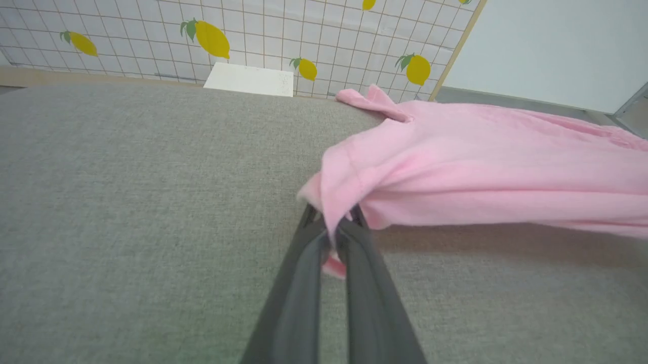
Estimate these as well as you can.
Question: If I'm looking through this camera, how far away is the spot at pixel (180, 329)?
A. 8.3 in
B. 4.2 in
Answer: B. 4.2 in

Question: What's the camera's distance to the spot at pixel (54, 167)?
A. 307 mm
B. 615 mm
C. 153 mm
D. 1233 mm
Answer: C. 153 mm

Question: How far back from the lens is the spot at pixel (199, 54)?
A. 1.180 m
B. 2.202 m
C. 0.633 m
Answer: C. 0.633 m

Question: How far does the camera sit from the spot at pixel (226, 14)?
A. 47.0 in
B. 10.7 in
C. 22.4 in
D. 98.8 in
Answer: C. 22.4 in

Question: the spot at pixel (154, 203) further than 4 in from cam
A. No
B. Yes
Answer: B. Yes

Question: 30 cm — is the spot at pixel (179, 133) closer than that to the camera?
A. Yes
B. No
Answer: A. Yes

